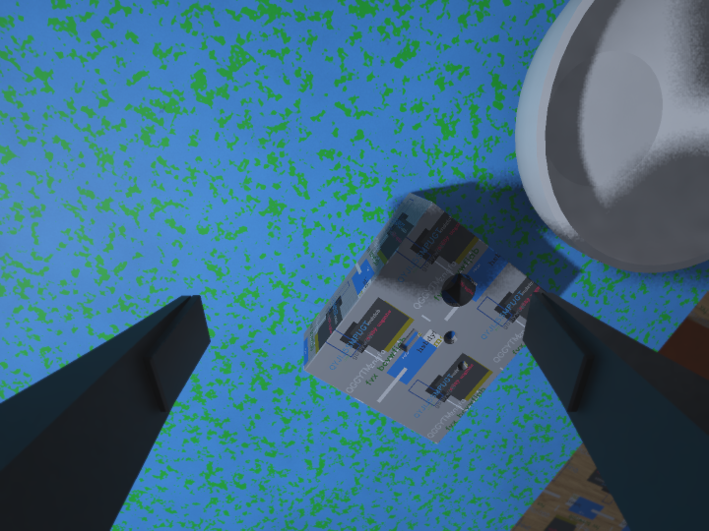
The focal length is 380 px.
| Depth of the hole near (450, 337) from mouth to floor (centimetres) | 0.9 |
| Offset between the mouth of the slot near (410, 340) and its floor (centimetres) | 0.3 |
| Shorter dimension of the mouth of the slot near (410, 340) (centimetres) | 0.5 |
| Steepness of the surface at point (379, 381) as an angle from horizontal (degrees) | 0 |
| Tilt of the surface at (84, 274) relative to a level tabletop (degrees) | 0 |
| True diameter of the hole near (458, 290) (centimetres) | 1.6 |
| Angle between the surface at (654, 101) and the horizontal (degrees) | 0 |
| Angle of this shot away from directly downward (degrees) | 19 |
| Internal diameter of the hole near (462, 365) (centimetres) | 0.5 |
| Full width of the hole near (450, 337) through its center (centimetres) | 0.7 |
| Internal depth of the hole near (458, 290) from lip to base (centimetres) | 2.0 |
